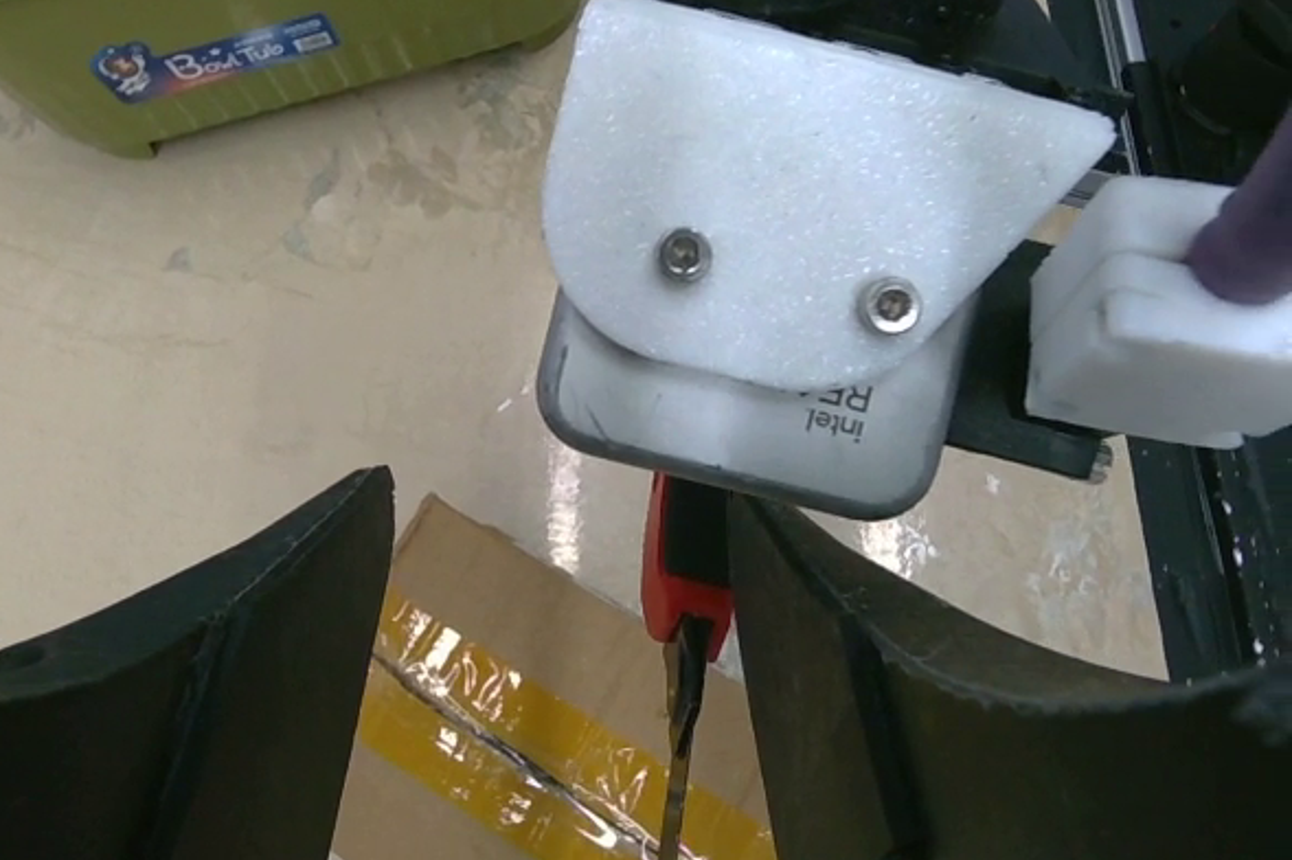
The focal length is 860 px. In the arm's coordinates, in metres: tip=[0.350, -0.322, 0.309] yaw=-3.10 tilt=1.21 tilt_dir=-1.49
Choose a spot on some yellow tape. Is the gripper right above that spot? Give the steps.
Yellow tape: at (593, 821)
Where the gripper would land: (636, 612)
Error right in the picture ≈ -0.008 m
Error up in the picture ≈ -0.073 m
Picture right, in the arm's axes = (cos(yaw), sin(yaw)) = (cos(-3.10), sin(-3.10)) = (-0.999, -0.042)
Picture up, in the arm's axes = (-sin(yaw), cos(yaw)) = (0.042, -0.999)
Move = error right × picture right + error up × picture up = -0.008 × (-0.999, -0.042) + (-0.073) × (0.042, -0.999) = (0.005, 0.073) m
Target = tip + move = (0.350, -0.322) + (0.005, 0.073) = (0.355, -0.249) m
Length of the move = √(0.005² + 0.073²) = 0.073 m
Lined up (within 0.02 m)? 0.073 ≥ 0.02, so no
